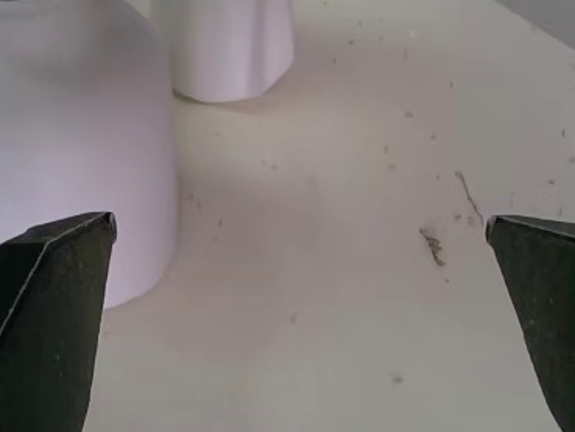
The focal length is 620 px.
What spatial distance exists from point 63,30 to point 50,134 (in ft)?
0.10

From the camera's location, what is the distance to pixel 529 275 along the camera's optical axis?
3.77 inches

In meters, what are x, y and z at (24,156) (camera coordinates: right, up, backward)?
(-0.075, 0.017, -0.171)

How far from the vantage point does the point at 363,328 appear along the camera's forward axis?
0.26 meters

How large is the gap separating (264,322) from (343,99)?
143mm

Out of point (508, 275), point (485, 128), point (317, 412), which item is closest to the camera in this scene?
point (508, 275)

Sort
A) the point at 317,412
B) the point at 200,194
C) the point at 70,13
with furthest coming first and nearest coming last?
the point at 200,194, the point at 317,412, the point at 70,13

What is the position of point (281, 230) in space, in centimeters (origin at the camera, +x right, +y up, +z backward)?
(-0.3, -0.6, -28.4)

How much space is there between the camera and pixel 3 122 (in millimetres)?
163

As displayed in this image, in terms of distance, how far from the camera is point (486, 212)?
1.003ft

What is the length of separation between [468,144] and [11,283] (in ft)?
0.97

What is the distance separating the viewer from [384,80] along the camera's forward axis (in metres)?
0.35

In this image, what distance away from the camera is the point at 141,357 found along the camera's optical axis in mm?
238

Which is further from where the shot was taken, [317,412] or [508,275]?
[317,412]

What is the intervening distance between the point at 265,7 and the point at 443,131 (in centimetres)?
11.9

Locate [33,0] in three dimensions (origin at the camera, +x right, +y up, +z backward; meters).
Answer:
(-0.063, 0.053, -0.145)

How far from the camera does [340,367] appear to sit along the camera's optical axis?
0.25 m

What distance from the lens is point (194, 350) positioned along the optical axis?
24.4 cm

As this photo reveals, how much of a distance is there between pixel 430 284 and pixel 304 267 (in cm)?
5.6

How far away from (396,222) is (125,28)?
0.535 feet

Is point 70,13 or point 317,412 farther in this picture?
point 317,412

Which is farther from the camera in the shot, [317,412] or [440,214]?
[440,214]

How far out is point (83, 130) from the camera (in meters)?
0.17
